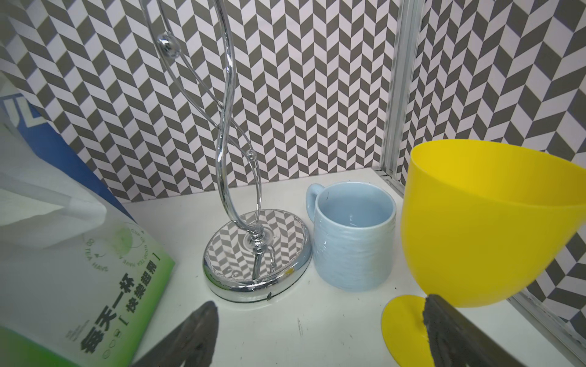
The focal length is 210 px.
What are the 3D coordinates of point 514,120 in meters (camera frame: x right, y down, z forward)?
(0.255, -0.080, 0.249)

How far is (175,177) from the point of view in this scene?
445 millimetres

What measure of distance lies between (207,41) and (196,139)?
16.8cm

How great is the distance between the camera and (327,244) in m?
0.227

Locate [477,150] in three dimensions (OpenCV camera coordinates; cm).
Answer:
(12.1, -2.6, 14.3)

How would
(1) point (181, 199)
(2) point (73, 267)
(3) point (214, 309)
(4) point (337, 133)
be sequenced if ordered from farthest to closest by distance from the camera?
(4) point (337, 133) → (1) point (181, 199) → (2) point (73, 267) → (3) point (214, 309)

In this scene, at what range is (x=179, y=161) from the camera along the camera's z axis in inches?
17.05

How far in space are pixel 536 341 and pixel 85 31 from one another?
2.266 feet

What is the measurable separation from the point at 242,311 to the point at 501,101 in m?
0.395

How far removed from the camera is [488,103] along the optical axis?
0.900ft

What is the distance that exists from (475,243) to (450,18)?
0.372 metres

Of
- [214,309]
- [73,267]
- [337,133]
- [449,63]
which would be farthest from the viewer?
[337,133]

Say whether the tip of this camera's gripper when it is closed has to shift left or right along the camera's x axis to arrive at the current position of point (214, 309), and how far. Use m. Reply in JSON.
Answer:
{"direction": "left", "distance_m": 0.045}

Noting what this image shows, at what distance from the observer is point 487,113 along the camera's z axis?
277mm

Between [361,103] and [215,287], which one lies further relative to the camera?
[361,103]

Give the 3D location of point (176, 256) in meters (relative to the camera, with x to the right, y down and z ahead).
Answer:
(-0.186, 0.090, 0.297)

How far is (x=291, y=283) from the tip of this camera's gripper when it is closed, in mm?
168

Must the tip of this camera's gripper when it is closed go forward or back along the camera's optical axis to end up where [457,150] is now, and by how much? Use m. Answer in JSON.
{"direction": "forward", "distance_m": 0.053}

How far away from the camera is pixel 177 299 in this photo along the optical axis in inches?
9.45

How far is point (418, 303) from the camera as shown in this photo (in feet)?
0.750

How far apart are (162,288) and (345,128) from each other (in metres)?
0.428

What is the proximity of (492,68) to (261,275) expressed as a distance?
1.256 feet

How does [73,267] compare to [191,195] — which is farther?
[191,195]

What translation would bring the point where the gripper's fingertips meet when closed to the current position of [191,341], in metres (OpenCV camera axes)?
(-0.046, -0.001, -0.021)

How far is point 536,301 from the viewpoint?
24.7 centimetres

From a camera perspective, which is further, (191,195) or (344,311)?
(191,195)

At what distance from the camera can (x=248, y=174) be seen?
0.475m
